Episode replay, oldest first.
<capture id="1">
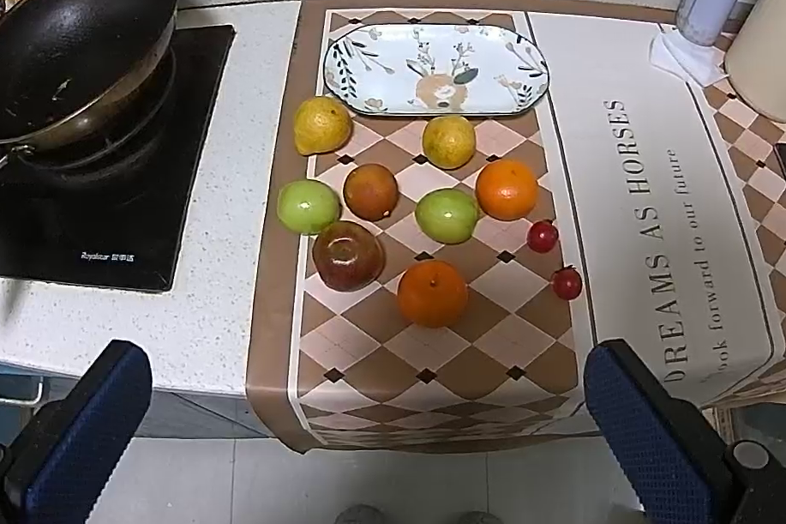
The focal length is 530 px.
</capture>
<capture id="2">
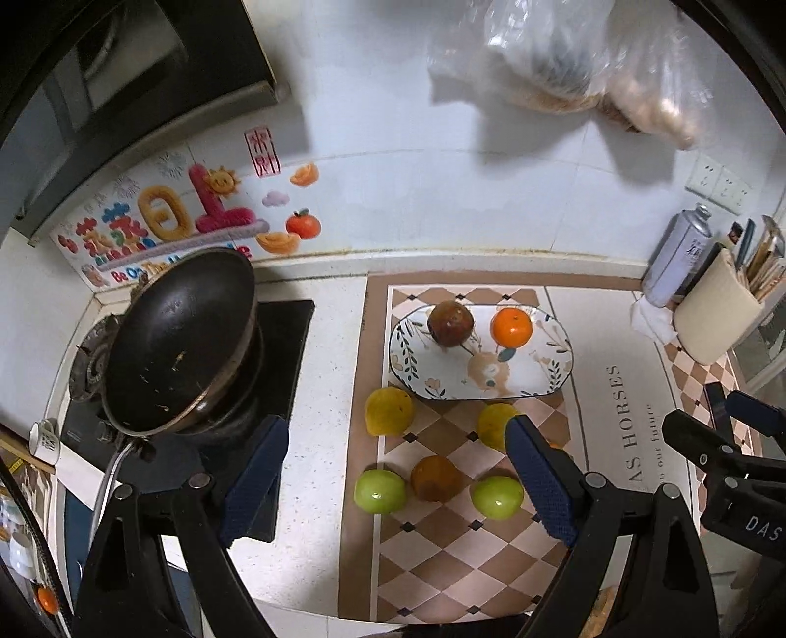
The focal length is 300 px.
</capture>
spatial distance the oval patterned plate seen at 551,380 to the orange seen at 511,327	99 millimeters
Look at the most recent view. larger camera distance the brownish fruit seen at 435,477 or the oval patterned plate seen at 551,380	the oval patterned plate
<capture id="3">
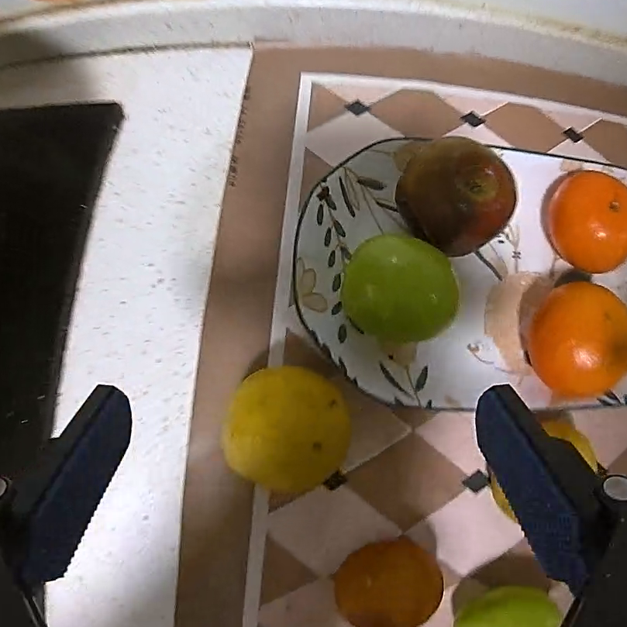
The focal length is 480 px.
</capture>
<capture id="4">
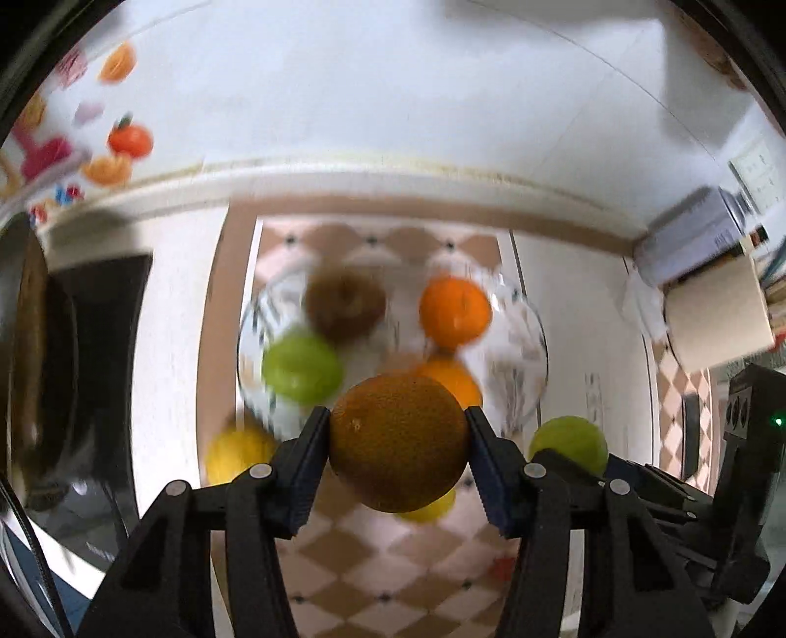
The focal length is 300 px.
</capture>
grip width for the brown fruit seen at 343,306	63 millimeters
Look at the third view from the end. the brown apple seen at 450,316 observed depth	406 millimeters
